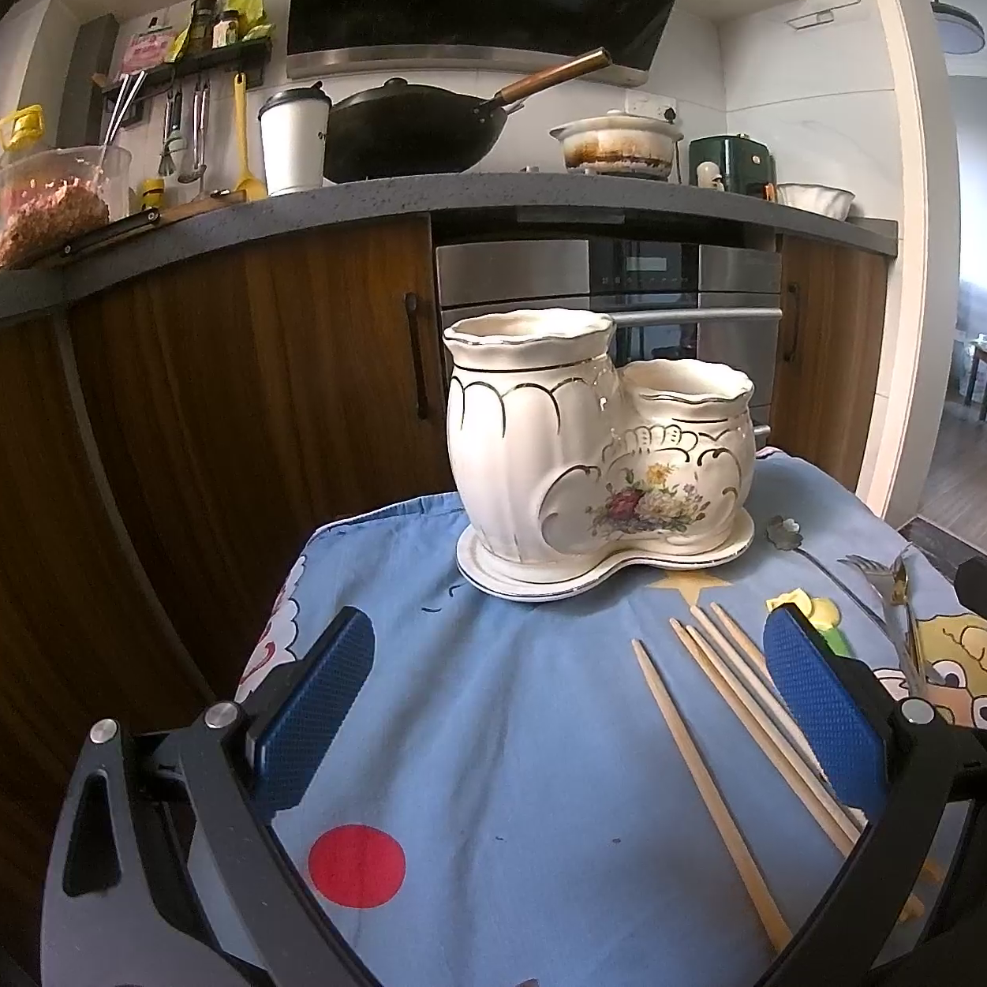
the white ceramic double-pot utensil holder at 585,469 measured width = 0.161 m.
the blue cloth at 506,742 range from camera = 0.186 m.
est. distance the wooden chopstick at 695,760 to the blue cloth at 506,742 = 0.081 m.
